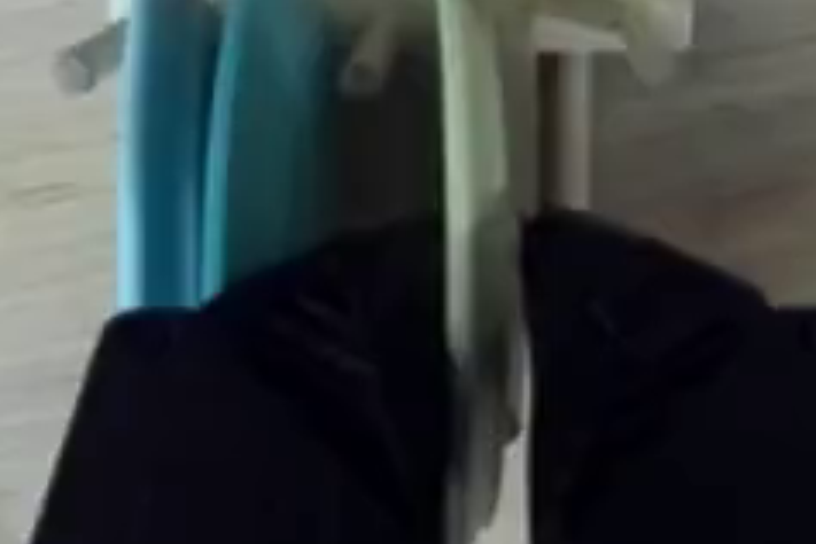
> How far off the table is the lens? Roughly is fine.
28 centimetres
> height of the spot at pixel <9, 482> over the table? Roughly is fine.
0 centimetres
